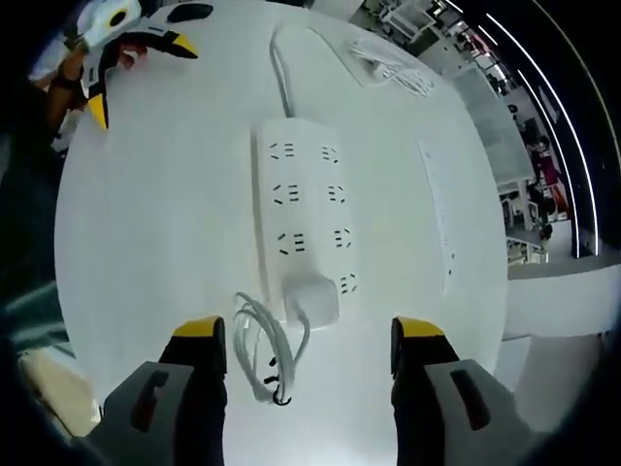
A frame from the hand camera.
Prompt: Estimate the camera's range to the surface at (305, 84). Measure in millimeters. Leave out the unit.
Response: 244

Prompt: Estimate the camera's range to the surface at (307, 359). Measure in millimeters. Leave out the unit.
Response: 192

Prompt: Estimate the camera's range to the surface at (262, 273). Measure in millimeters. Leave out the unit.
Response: 189

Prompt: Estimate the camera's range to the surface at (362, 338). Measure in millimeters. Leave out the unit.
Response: 221

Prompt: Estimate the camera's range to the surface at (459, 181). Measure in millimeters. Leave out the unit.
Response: 386

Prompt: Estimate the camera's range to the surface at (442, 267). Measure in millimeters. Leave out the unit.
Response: 305

